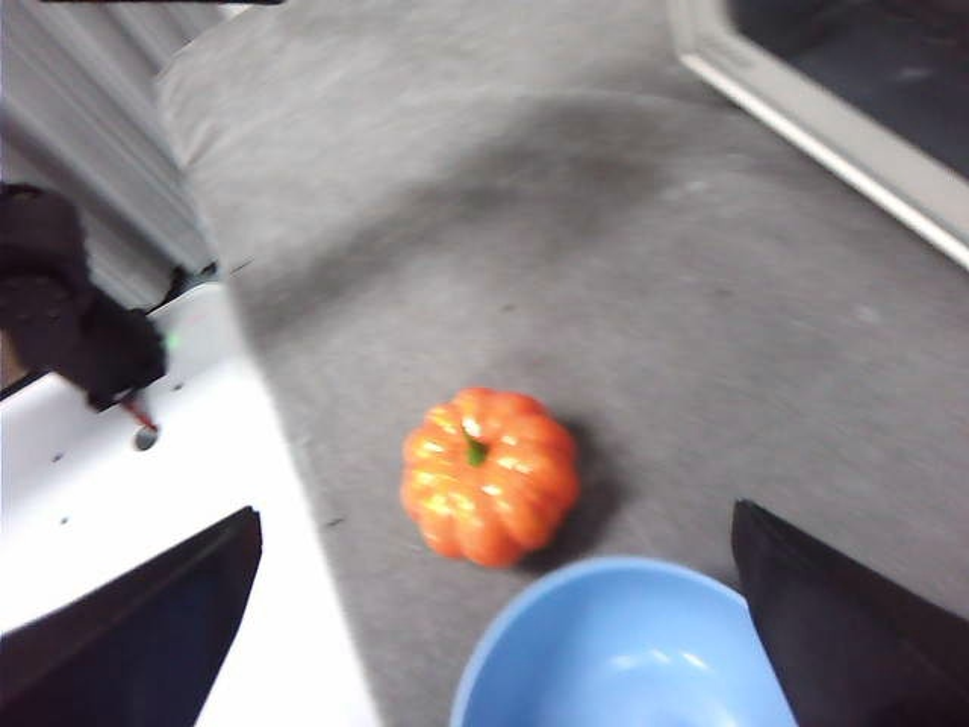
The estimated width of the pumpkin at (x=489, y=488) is 81 mm.
